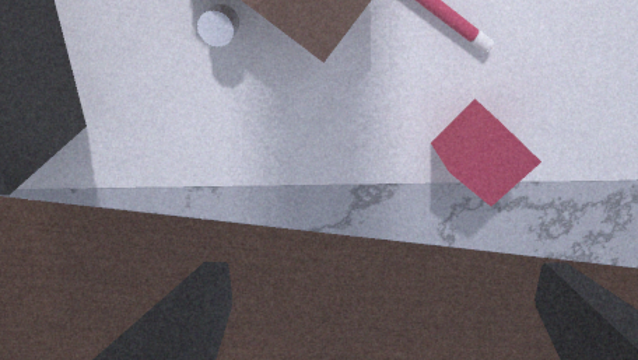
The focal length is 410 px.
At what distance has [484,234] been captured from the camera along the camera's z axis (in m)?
0.359

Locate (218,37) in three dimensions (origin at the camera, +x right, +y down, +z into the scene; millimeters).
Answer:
(-56, -82, 241)

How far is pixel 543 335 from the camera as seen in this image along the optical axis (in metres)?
1.611

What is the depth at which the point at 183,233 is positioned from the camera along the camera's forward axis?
4.176ft

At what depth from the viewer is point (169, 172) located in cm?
31.5

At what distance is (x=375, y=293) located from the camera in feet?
4.725

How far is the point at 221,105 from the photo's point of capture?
290 mm

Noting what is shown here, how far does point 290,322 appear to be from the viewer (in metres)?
1.490

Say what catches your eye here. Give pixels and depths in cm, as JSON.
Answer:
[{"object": "cap", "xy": [218, 25], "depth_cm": 23.8}, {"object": "cube", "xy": [483, 153], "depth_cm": 26.4}]

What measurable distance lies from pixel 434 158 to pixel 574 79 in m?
0.118

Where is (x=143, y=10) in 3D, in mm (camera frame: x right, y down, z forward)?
(-104, -102, 258)

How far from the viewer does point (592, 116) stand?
0.303 meters
